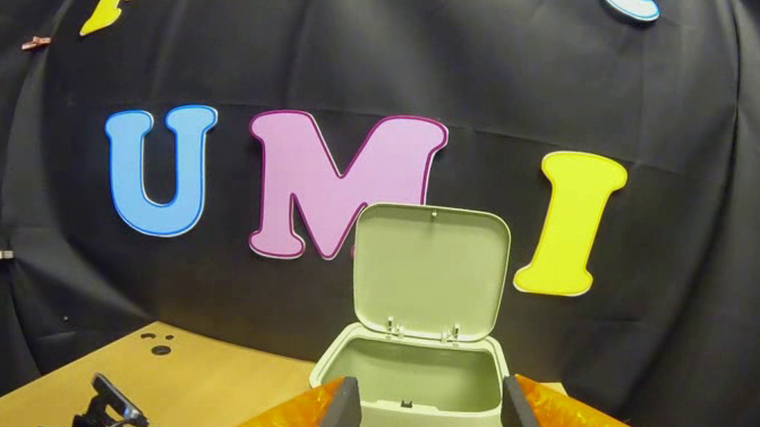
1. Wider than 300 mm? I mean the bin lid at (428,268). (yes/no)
no
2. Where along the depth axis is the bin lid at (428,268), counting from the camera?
45.3 cm
